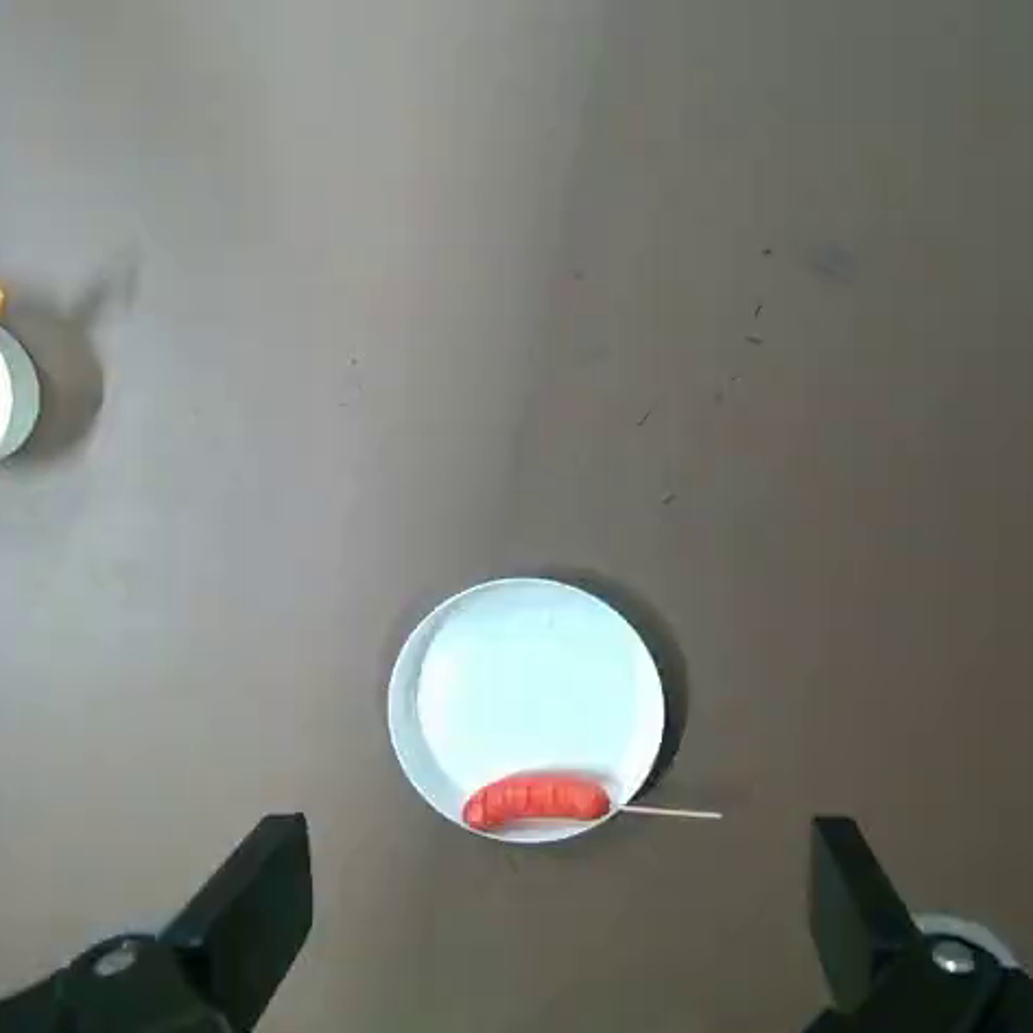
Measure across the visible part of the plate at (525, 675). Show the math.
True size ≈ 18.1 cm
Opposite edges: (390, 722), (657, 676)
Size in pixels = √((657 − 390)² + (722 − 676)²) = 271 px
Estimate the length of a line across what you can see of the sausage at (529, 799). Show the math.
True size ≈ 9.4 cm
Opposite edges: (467, 805), (606, 792)
Size in pixels = √((606 − 467)² + (805 − 792)²) = 140 px
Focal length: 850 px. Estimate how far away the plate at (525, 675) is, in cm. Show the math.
Distance from the camera = focal length × true size / size in pixels = 850 × 18.1 / 271 = 56.8 cm
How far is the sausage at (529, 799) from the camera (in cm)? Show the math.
Distance from the camera = focal length × true size / size in pixels = 850 × 9.4 / 140 = 57.1 cm
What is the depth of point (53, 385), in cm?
55.3
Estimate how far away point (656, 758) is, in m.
0.579
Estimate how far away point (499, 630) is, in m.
0.569
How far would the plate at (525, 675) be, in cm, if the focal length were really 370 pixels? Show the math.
Distance from the camera = focal length × true size / size in pixels = 370 × 18.1 / 271 = 24.7 cm
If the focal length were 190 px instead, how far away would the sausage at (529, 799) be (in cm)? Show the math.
Distance from the camera = focal length × true size / size in pixels = 190 × 9.4 / 140 = 12.8 cm
